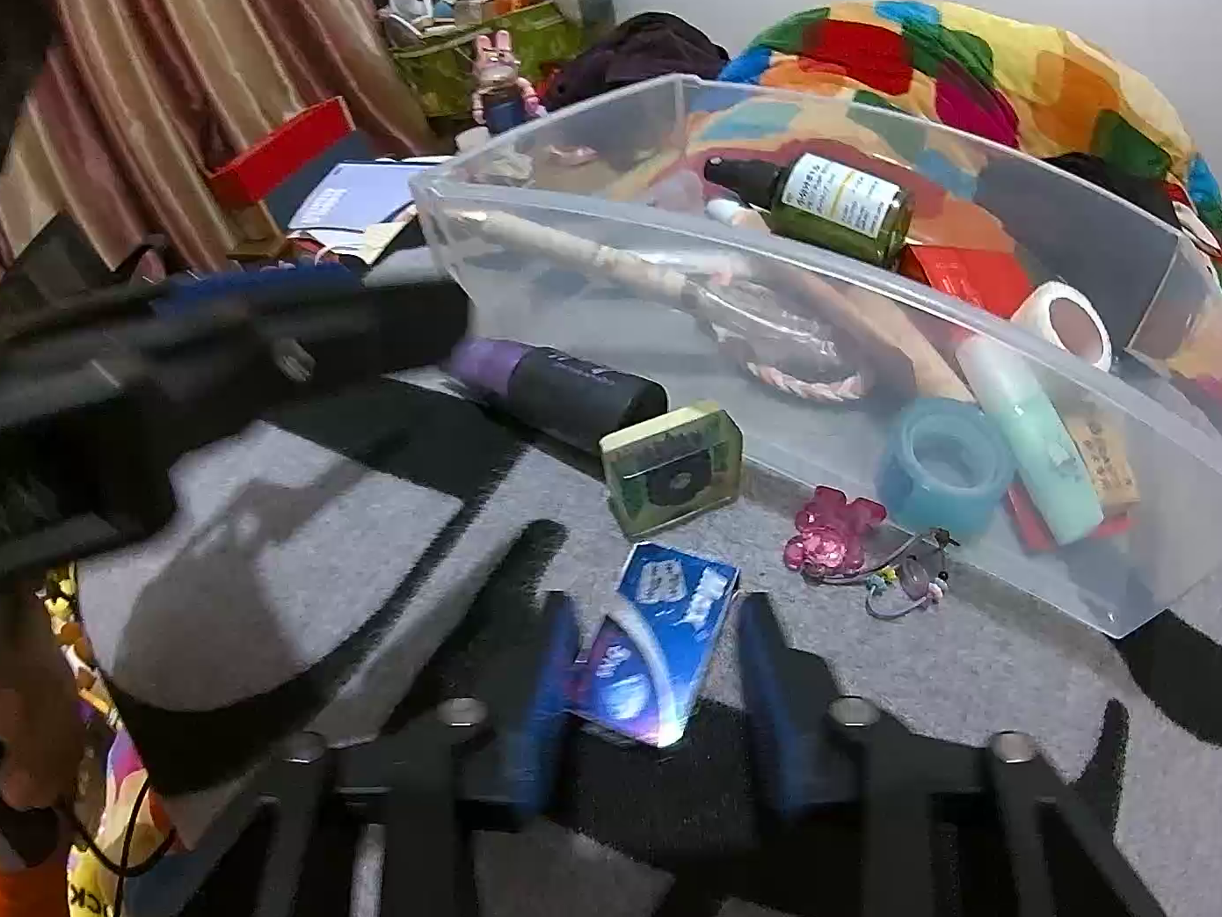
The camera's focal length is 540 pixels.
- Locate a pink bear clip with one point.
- (834, 530)
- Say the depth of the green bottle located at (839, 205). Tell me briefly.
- The green bottle located at (839, 205) sits about 18.3 centimetres away.
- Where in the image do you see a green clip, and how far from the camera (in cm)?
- There isn't a green clip in this view.
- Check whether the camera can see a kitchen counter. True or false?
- False
